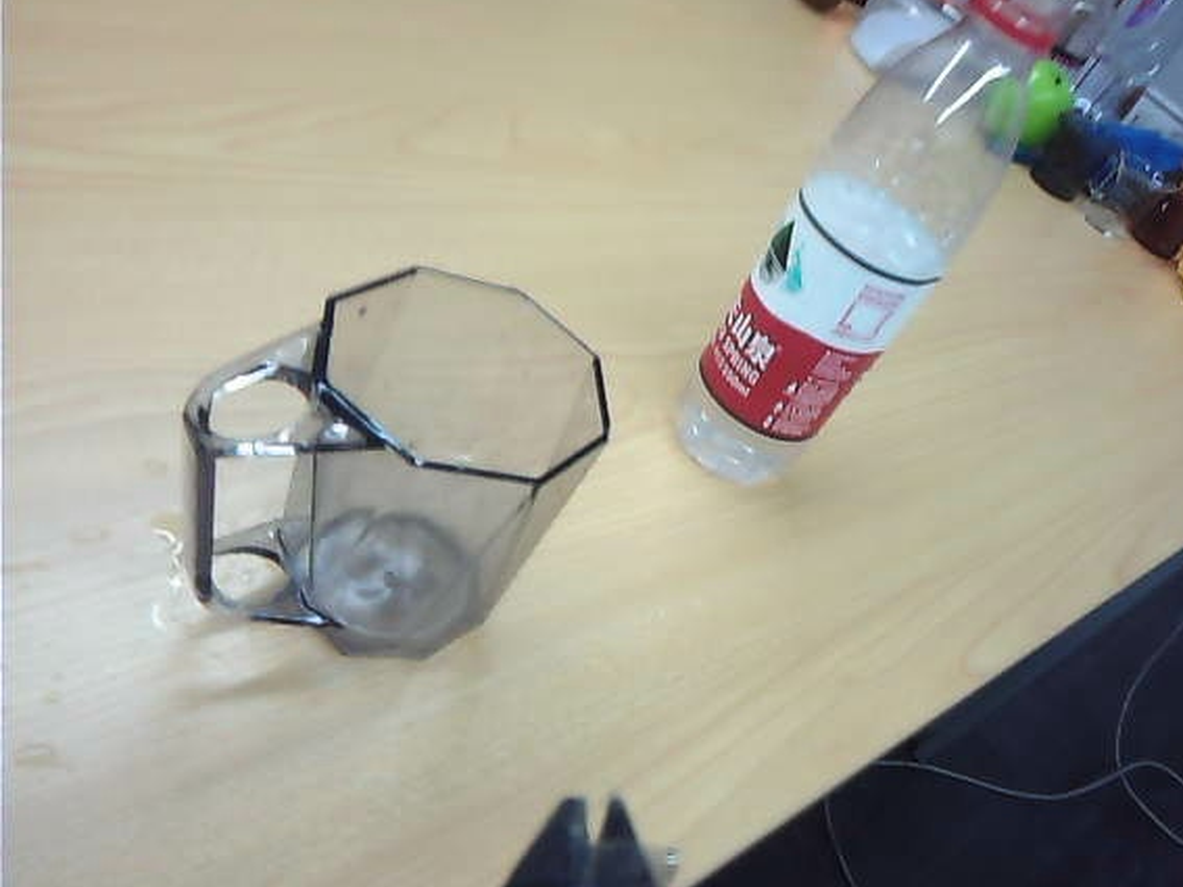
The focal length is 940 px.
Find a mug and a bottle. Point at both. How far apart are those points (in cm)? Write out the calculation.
Mug: at (451, 424), depth ≈ 30.1 cm
Bottle: at (906, 174), depth ≈ 34.3 cm
Gap across the image ≈ 18.0 cm
Depth gap = 34.3 − 30.1 = 4.2 cm
Distance = √(gap across the image² + depth gap²) = √(18.0² + 4.2²) = 18.5 cm
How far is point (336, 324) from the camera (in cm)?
25.2
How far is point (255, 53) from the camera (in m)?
0.52
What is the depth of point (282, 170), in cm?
45.6
